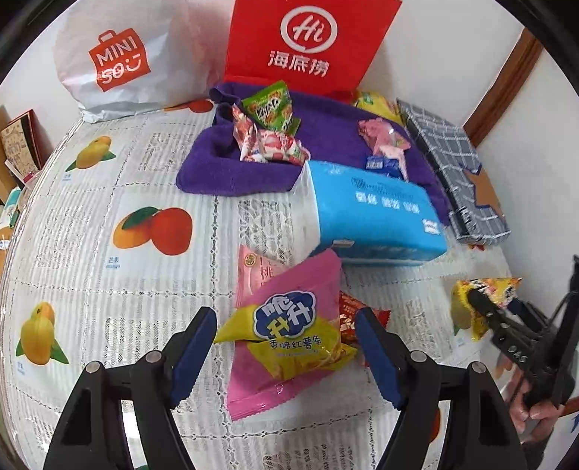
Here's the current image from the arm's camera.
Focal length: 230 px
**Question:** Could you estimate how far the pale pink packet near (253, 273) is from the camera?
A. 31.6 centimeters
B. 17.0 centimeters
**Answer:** B

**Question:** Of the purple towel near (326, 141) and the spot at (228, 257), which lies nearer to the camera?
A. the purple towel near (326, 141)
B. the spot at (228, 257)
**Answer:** B

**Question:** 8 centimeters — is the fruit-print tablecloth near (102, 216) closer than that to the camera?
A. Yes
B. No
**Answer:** B

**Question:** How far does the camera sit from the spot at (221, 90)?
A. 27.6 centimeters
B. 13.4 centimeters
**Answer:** A

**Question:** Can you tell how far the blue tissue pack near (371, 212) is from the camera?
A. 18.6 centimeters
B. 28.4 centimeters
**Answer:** A

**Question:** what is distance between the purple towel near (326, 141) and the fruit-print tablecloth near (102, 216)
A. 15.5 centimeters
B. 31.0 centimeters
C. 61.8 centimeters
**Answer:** B

